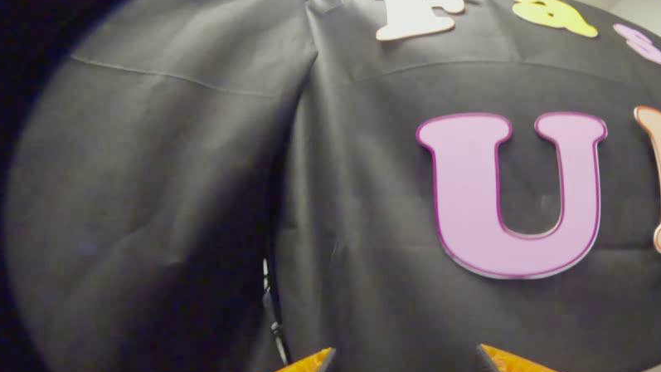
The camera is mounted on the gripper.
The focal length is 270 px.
**Question:** How far off is the spot at pixel (641,205) from whoever took this picture?
**Answer:** approx. 22.0 cm

**Question:** whats closer to the camera the spot at pixel (437,74) or the spot at pixel (196,268)
**Answer:** the spot at pixel (196,268)

**Question:** Could you estimate how far the spot at pixel (373,253) is from the camera?
**Answer:** approx. 40.6 cm

**Question:** Give an estimate of the distance between the spot at pixel (641,205) and the spot at pixel (437,74).
**Answer:** approx. 45.3 cm

**Question:** From the camera's point of view, is the spot at pixel (496,196) or the spot at pixel (471,61) farther away?
**Answer:** the spot at pixel (471,61)

**Question:** Could you estimate how far the spot at pixel (243,178) is from the camera?
**Answer:** approx. 37.6 cm

